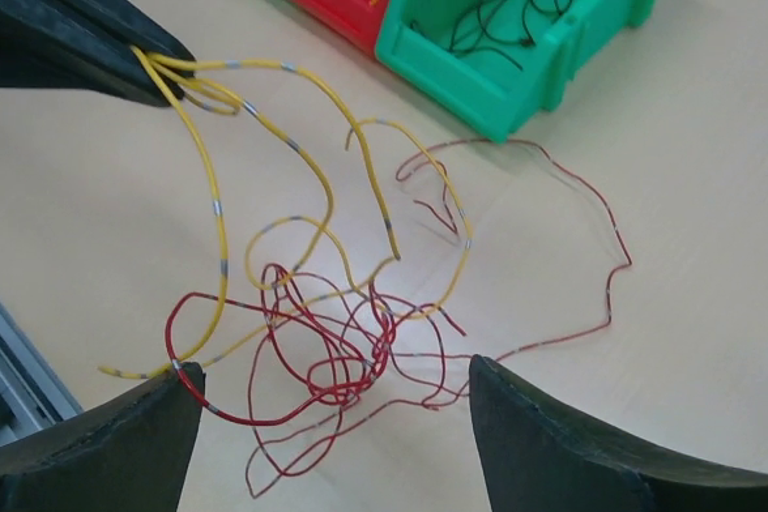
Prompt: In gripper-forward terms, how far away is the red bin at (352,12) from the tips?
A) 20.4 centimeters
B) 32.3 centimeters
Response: B)

